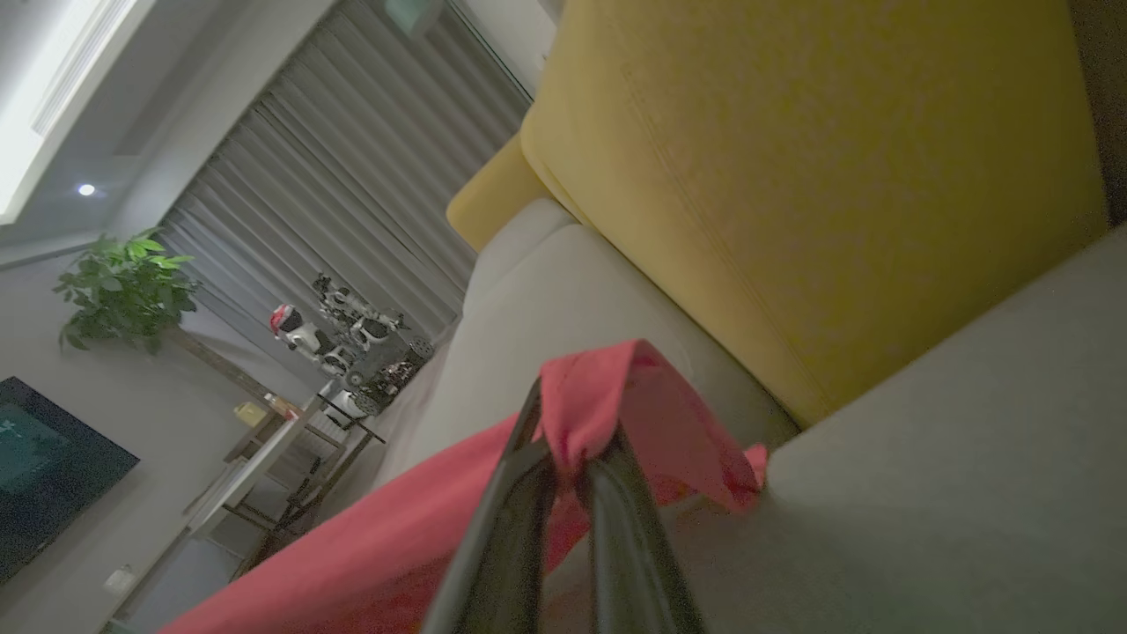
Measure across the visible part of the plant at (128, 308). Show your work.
Real size ≈ 66.2 cm
Edges: (120, 242), (133, 346)
Size in pixels = √((133 - 120)² + (346 - 242)²) = 105 px
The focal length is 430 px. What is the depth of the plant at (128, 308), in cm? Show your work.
Depth = focal length · real size / size in pixels = 430 · 66.2 / 105 = 271.1 cm
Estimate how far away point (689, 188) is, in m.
0.30
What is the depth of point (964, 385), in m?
0.22
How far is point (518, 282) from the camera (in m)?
1.15
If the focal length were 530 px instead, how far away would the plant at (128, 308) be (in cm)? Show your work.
Depth = focal length · real size / size in pixels = 530 · 66.2 / 105 = 334.2 cm
